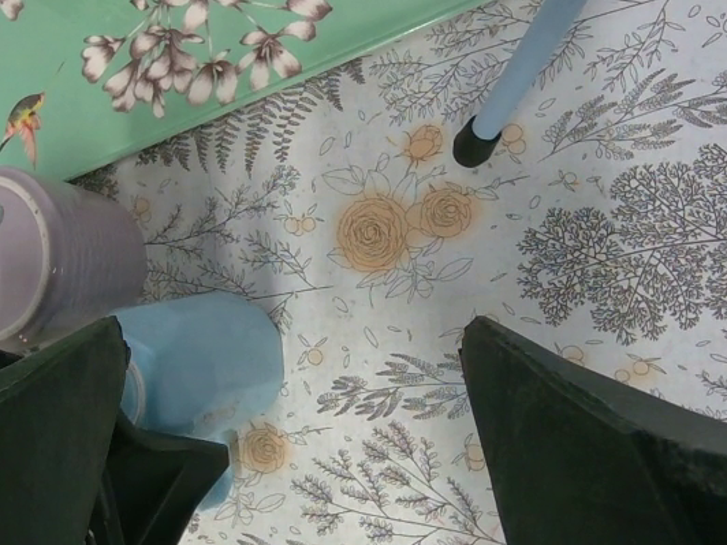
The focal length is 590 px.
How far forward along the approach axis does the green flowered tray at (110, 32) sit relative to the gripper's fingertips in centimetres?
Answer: 28.6 cm
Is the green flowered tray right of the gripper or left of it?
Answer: left
